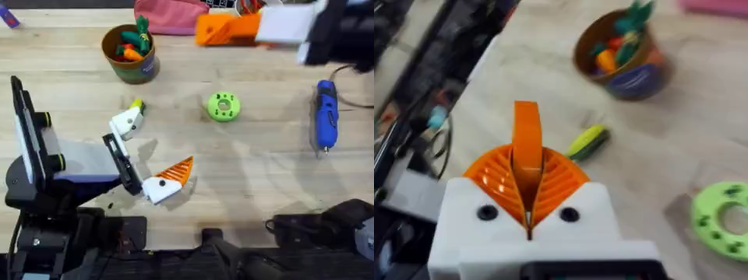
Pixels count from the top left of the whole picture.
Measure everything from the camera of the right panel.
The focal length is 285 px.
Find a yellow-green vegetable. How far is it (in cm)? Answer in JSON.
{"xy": [588, 142], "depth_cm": 50.8}
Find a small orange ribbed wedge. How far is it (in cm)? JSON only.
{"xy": [527, 124], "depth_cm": 18.5}
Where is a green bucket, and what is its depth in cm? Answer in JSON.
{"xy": [623, 53], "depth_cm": 44.6}
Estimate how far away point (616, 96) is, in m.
0.527
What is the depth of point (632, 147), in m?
0.477
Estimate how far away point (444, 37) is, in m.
2.998
